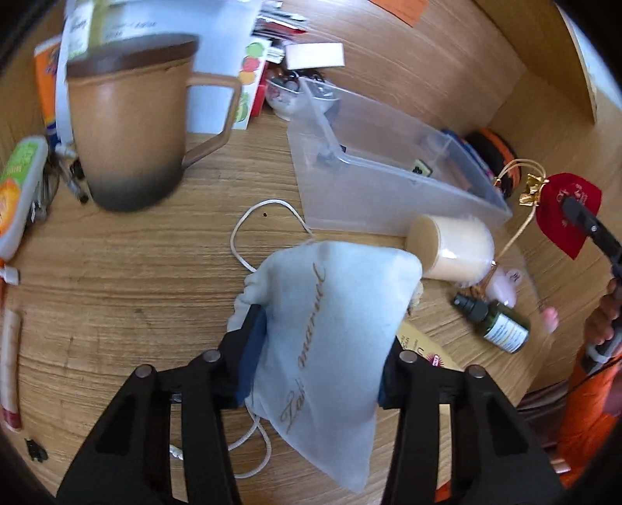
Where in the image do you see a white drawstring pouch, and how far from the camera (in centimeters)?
(331,330), 8.5 centimeters

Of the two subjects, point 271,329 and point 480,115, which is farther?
point 480,115

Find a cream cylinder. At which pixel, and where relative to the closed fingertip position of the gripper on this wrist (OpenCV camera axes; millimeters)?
(455, 248), offset (115, -37, 35)

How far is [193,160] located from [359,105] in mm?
204

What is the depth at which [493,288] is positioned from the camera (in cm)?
19.7

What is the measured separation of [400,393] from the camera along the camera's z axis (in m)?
0.066

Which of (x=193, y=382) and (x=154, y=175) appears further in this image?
(x=154, y=175)

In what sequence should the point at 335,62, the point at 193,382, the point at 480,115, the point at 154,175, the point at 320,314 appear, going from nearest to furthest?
the point at 193,382, the point at 320,314, the point at 154,175, the point at 335,62, the point at 480,115

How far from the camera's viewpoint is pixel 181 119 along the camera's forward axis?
11.9cm

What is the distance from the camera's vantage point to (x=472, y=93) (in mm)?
337

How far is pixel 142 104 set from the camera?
0.083m

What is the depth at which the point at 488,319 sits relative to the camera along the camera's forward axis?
0.171m

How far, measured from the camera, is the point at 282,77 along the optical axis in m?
0.228

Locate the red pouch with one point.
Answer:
[551, 204]

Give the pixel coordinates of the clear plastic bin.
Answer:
(388, 182)

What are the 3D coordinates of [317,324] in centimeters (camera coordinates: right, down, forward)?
(0.2, 2.8, 8.9)

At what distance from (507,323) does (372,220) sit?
0.543 feet

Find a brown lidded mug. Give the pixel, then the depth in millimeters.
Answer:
(124,136), 90 millimeters

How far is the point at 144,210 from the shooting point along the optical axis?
14.3cm

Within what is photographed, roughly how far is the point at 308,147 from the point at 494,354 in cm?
28.3

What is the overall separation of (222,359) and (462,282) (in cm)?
20.5

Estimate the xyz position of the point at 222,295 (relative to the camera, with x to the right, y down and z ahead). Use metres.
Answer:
(-0.053, 0.026, 0.135)
